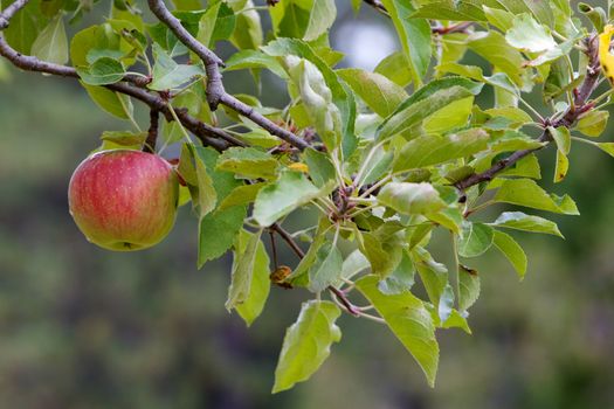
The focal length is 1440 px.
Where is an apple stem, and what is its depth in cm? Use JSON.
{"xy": [152, 131], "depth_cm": 99.6}
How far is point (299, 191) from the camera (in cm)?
77.3
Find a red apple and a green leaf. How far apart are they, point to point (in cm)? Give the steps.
Red apple: at (124, 199), depth: about 97.7 cm
Green leaf: at (219, 220), depth: about 90.4 cm
Offset across the image: about 7.0 cm
Depth offset = 97.7 - 90.4 = 7.3 cm
Straight-line distance = sqrt(offset across the image^2 + depth offset^2) = sqrt(7.0^2 + 7.3^2) = 10.1 cm
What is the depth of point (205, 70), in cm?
93.2
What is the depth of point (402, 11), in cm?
92.1
